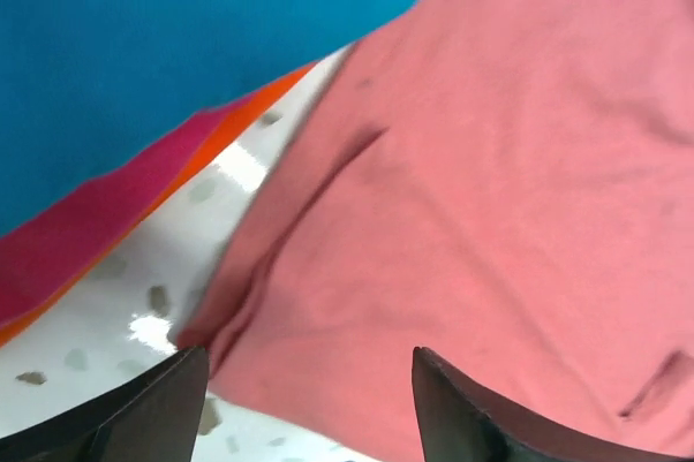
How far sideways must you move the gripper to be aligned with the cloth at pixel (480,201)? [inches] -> 3.5 in right, roughly.
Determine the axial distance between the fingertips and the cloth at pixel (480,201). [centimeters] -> About 11.3 cm, forward only.
